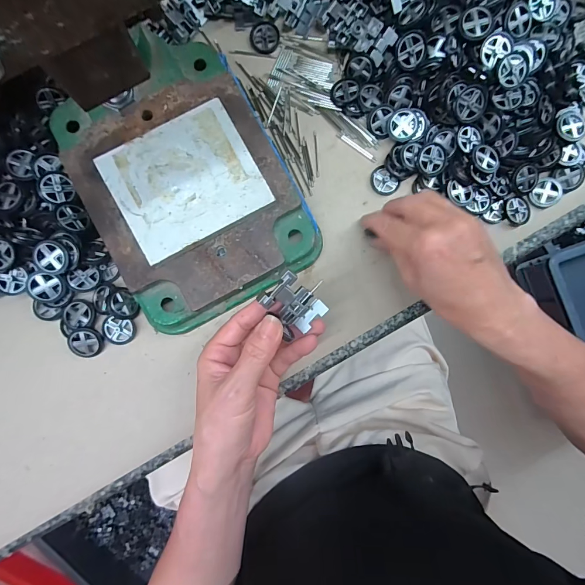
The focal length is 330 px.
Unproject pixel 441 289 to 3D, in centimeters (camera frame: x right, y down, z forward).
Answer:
(10.6, -0.2, 23.6)

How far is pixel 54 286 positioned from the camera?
28.1 centimetres

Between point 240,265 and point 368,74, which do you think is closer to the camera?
point 240,265

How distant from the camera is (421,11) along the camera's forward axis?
0.913 ft

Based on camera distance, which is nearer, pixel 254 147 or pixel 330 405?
pixel 254 147

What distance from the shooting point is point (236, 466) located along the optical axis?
233 mm

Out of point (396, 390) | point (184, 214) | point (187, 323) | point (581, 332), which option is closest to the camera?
point (184, 214)

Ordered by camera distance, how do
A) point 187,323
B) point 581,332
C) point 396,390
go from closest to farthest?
point 187,323, point 396,390, point 581,332

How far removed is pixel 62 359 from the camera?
0.29 meters

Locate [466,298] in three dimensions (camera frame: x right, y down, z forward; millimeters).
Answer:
(122, 5, 232)

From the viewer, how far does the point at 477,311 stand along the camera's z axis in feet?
0.77

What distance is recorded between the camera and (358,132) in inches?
12.34

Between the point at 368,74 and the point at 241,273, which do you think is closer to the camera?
the point at 241,273

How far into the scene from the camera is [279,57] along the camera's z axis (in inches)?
12.42

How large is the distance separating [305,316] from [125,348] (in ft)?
0.54

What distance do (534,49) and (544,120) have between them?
5.9 centimetres

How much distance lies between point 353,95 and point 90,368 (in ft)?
1.12

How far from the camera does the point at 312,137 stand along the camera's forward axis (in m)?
0.31

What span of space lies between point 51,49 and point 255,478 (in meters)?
0.42

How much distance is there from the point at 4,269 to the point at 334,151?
0.977 feet

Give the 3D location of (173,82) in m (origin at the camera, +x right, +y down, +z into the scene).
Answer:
(-0.098, -0.171, 0.272)

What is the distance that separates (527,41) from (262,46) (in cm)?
23.4

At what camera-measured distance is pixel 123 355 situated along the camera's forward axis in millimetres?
292
